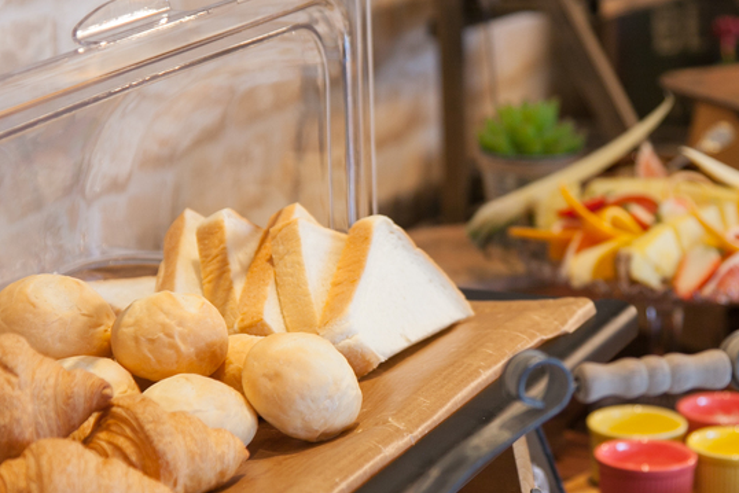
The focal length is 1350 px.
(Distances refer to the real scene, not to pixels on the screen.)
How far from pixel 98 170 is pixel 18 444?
0.30 metres

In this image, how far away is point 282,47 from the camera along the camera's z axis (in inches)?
38.9

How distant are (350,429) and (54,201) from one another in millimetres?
301

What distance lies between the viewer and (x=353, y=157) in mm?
1052

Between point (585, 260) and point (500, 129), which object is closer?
point (585, 260)

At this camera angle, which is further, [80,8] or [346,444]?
[80,8]

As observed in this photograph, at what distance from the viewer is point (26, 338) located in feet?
2.65

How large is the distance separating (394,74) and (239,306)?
1235mm

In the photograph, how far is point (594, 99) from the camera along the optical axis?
190 cm

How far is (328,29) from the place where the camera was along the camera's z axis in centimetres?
101

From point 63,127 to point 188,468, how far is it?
30cm

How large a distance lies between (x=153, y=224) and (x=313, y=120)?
6.0 inches

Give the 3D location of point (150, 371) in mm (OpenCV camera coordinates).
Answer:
(-128, 73, 803)

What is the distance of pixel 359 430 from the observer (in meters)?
0.80

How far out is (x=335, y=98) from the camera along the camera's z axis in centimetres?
104

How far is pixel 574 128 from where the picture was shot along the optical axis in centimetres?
209

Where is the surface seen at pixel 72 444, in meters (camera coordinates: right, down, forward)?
(-0.15, 0.10, 0.70)

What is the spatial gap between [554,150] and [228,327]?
1051mm

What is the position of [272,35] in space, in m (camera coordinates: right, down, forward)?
(-0.07, -0.15, 0.96)

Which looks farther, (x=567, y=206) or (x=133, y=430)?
(x=567, y=206)

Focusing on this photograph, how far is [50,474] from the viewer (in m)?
0.67

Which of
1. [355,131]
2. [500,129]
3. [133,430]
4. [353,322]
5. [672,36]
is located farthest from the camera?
[672,36]

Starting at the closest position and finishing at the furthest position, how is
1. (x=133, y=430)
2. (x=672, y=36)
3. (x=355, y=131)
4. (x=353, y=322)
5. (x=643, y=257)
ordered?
(x=133, y=430) < (x=353, y=322) < (x=355, y=131) < (x=643, y=257) < (x=672, y=36)
